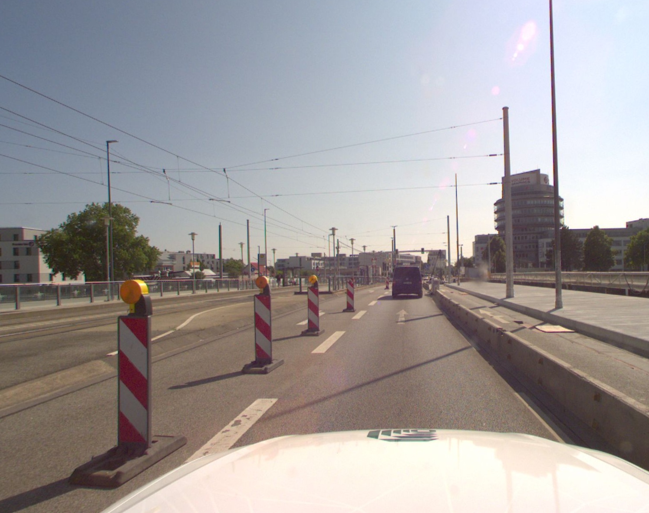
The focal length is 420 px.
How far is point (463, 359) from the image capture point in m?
6.91

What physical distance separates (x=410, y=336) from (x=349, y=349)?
204 cm

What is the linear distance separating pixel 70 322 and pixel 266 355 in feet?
30.6

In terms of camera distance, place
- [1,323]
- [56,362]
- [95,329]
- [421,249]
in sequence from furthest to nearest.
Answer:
[421,249], [1,323], [95,329], [56,362]

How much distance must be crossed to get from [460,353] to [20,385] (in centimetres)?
647

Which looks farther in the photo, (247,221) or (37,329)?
(247,221)

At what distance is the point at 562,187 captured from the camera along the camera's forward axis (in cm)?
1315

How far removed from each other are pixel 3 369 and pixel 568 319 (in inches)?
478

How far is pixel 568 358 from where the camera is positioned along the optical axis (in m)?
6.63

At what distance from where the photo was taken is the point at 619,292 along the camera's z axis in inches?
737

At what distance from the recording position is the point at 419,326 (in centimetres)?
1158

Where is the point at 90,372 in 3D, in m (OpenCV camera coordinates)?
(-3.40, 1.71, 6.96)

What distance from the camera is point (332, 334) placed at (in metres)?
10.5

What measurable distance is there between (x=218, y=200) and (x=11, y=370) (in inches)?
682

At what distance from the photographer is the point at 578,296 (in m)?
17.8

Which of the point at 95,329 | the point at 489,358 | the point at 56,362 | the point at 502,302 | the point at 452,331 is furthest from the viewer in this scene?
the point at 502,302

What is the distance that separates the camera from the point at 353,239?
130ft

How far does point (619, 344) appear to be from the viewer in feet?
26.2

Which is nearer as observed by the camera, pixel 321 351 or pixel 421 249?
pixel 321 351

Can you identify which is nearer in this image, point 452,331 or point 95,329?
point 452,331

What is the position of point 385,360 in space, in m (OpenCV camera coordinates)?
(1.10, 1.77, 7.16)

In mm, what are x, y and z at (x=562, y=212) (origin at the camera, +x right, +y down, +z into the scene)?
(8093, -1505, 13129)

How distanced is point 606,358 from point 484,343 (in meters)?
2.28
